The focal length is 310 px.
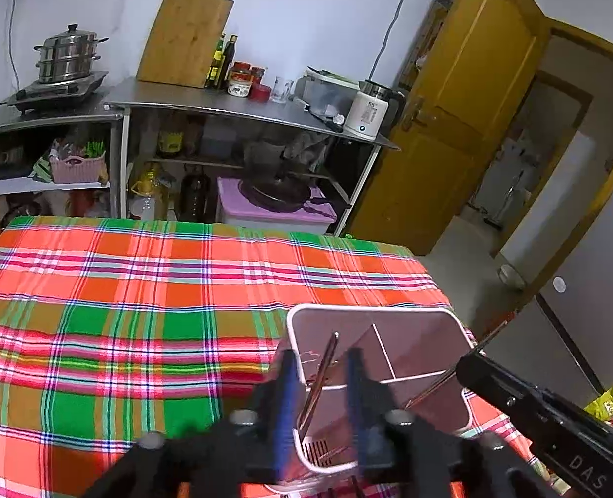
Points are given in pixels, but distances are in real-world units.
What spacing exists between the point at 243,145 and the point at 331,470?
1419 millimetres

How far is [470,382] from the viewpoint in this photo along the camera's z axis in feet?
0.444

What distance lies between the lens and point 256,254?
43.1 centimetres

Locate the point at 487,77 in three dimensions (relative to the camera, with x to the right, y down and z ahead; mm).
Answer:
(938, -946, 1231)

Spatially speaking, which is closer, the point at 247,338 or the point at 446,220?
the point at 247,338

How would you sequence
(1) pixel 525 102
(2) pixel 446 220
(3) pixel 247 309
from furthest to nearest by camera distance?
(1) pixel 525 102, (2) pixel 446 220, (3) pixel 247 309

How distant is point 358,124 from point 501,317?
1.706 metres

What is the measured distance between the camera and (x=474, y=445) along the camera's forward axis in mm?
58

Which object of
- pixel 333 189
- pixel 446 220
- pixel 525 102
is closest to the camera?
pixel 333 189

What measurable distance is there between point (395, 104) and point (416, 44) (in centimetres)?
64.4

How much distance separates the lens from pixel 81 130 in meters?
0.795

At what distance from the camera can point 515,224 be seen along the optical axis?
2.469 metres

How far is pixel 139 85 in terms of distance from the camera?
983 mm

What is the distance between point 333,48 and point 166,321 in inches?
58.87

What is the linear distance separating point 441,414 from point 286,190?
1184mm

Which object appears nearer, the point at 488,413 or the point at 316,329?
the point at 316,329

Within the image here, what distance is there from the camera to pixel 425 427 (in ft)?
0.220

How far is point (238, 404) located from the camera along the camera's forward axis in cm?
24.3

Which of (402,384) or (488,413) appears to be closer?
(402,384)

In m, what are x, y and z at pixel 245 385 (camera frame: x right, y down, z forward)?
(-0.058, 0.126, 0.261)

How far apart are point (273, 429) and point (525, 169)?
434.5 centimetres

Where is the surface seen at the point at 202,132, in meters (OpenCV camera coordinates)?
(-0.468, -0.533, 1.262)

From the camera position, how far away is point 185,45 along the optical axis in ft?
3.344
